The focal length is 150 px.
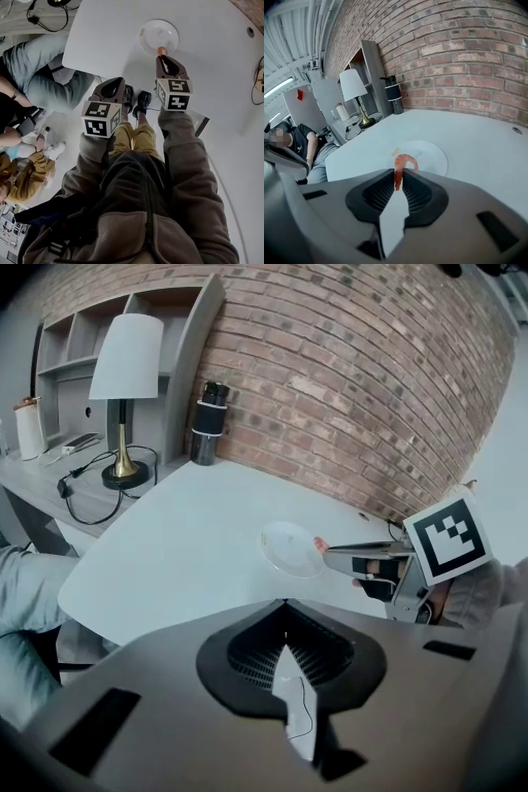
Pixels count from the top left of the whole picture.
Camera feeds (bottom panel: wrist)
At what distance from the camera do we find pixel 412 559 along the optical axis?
3.82 inches

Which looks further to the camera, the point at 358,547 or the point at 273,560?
the point at 273,560

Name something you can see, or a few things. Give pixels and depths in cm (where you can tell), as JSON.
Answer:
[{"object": "black bottle", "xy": [206, 425], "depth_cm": 38.5}, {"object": "plate", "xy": [292, 547], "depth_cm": 31.3}, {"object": "white lamp", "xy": [125, 387]}]

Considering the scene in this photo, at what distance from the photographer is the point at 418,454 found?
44.1cm

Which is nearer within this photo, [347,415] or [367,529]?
[347,415]

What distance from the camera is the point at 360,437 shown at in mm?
456

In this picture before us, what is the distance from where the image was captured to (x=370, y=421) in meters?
0.411

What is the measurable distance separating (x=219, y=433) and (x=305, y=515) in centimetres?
36.0

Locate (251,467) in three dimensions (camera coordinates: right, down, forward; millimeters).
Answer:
(-49, -232, 578)

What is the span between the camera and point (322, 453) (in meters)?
0.516

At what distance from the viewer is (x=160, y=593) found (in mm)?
181

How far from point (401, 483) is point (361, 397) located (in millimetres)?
430

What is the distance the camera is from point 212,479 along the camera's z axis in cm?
42.8

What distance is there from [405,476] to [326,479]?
1.298 ft

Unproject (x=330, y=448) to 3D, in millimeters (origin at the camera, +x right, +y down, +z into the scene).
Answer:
(240, -294, 502)

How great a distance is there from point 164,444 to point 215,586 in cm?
45.0

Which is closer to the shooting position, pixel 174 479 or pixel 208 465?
pixel 174 479

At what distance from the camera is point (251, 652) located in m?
0.066
